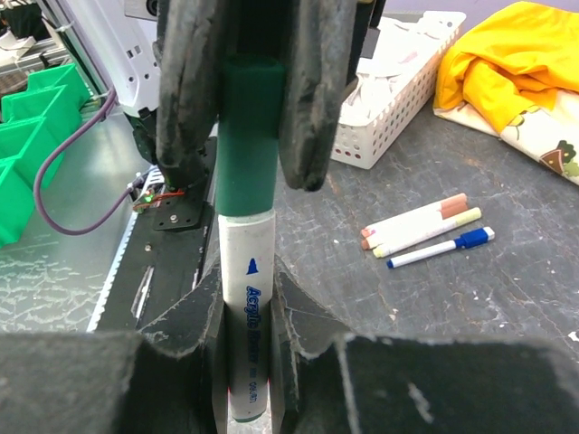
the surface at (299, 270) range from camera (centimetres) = 44.1
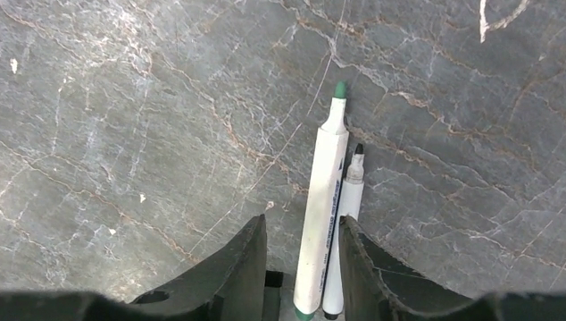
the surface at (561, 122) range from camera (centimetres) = 15.2
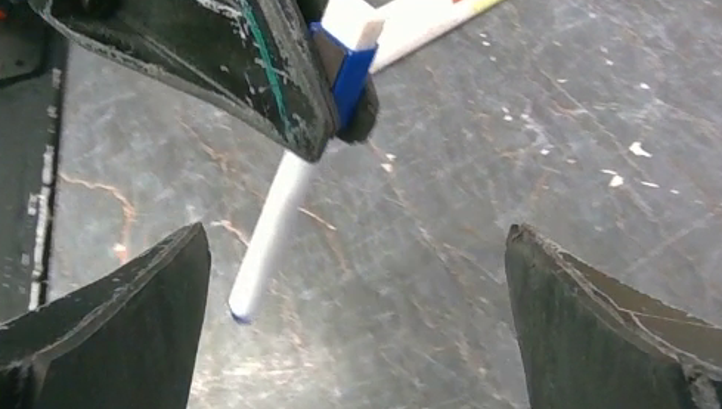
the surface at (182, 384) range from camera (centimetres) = 12.9
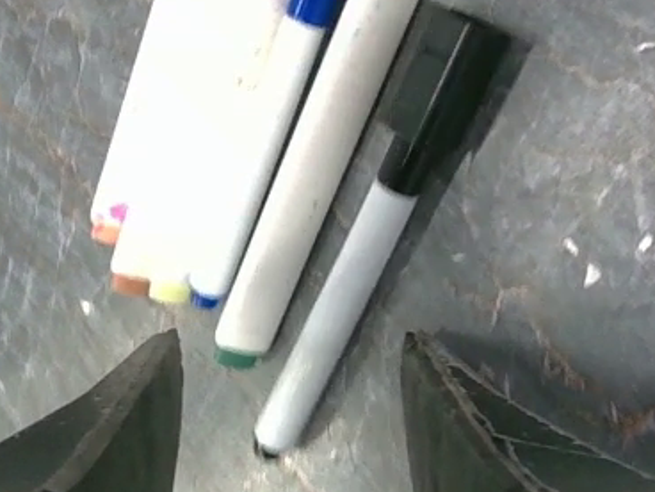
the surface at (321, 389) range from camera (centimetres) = 16.8
